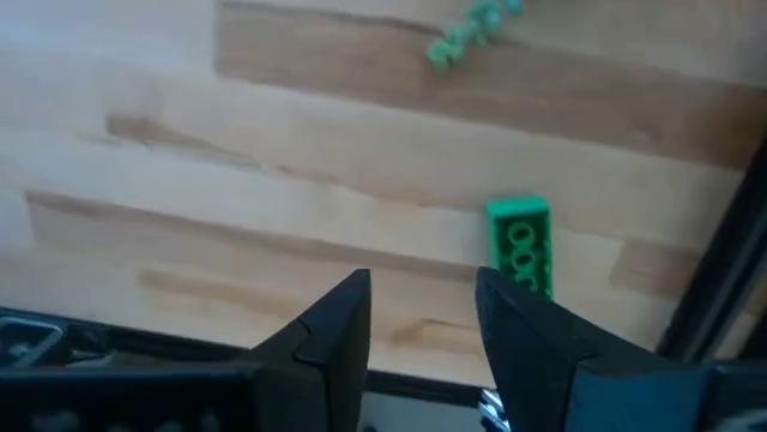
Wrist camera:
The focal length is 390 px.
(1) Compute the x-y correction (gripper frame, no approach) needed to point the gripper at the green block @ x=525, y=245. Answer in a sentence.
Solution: Go 65 mm right and 36 mm down.
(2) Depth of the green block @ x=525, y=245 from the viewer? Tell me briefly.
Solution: Approximately 219 mm.
